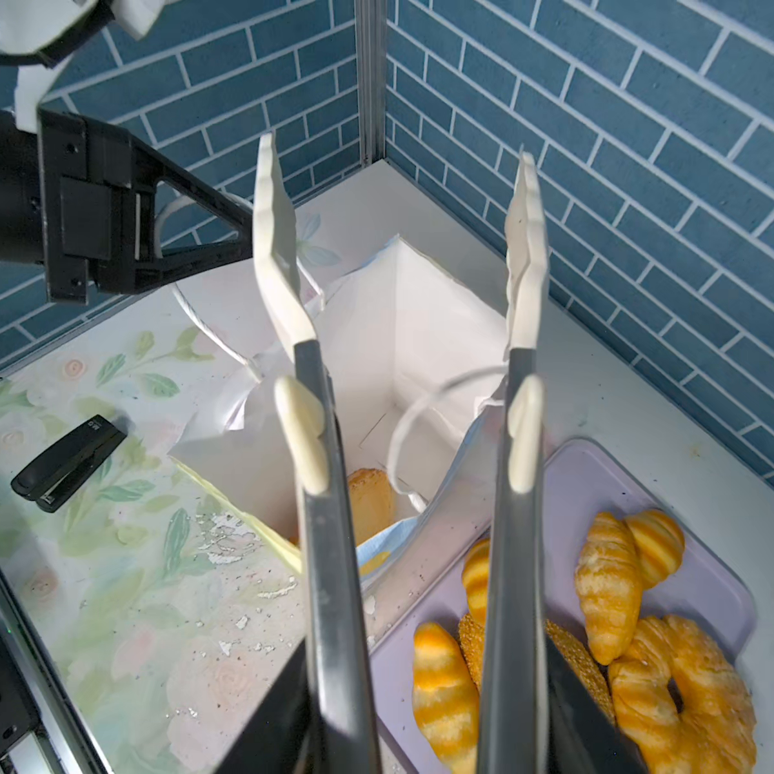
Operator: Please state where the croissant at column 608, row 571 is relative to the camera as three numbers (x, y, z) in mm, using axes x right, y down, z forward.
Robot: (190, 155, 439)
